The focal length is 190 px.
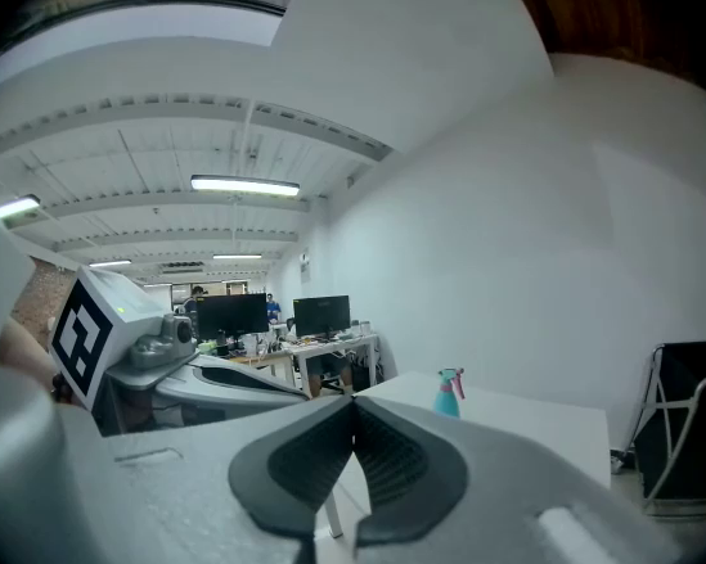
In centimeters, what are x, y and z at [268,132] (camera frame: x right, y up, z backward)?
(-77.7, 138.9, -149.8)

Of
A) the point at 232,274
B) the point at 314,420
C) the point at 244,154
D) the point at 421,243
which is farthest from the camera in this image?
the point at 232,274

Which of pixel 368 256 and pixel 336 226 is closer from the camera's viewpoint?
pixel 368 256

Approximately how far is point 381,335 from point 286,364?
1078 mm

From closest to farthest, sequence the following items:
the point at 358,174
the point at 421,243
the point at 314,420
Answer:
the point at 314,420, the point at 421,243, the point at 358,174

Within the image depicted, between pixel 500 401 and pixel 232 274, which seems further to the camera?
pixel 232 274

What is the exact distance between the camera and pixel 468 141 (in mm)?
1209

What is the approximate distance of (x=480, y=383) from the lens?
1.176 metres

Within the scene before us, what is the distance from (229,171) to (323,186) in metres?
1.360

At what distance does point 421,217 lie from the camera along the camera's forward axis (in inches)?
64.90

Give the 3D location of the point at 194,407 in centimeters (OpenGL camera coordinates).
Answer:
(-10.0, -7.6, -8.7)

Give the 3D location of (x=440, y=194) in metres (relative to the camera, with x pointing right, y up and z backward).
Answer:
(0.715, 0.733, -1.469)

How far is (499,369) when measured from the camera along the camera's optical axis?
1.067 m

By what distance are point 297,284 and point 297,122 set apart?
10.581ft

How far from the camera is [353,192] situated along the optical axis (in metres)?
2.525

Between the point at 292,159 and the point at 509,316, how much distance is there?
2.742 meters

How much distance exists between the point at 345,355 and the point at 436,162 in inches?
90.81

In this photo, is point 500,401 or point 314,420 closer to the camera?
point 314,420

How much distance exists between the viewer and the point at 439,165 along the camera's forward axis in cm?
145.5

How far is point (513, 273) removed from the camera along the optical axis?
1.028 meters

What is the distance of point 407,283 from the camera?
179.8cm

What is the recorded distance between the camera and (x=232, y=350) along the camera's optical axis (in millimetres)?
1389

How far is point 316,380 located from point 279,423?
2.066m
